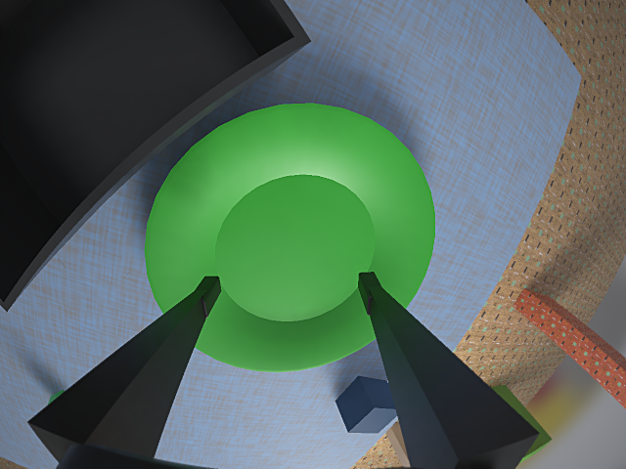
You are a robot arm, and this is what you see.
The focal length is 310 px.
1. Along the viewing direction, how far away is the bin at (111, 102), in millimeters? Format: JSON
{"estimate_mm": 118}
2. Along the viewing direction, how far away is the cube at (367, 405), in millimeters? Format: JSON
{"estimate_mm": 221}
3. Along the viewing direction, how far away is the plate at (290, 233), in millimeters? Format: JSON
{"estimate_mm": 171}
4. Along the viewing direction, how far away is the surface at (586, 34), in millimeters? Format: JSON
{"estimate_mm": 1097}
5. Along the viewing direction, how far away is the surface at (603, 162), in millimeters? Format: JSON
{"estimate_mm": 1559}
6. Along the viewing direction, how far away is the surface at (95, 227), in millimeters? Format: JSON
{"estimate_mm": 142}
